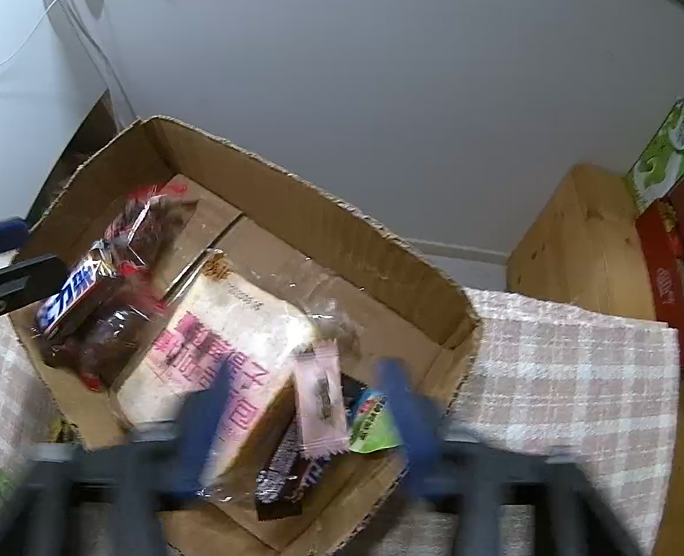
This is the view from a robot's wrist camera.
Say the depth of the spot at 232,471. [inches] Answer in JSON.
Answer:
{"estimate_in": 5.7}
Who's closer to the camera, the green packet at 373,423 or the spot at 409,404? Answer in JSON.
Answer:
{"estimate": "spot at 409,404"}
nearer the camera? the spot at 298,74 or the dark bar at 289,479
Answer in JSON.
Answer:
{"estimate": "dark bar at 289,479"}
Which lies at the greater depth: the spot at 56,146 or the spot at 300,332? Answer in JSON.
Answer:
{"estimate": "spot at 56,146"}
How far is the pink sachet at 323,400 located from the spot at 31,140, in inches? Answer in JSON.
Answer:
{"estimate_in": 25.2}
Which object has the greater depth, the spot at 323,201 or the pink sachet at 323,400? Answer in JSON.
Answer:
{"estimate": "spot at 323,201"}
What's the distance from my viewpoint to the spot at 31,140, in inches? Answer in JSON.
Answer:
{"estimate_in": 15.8}
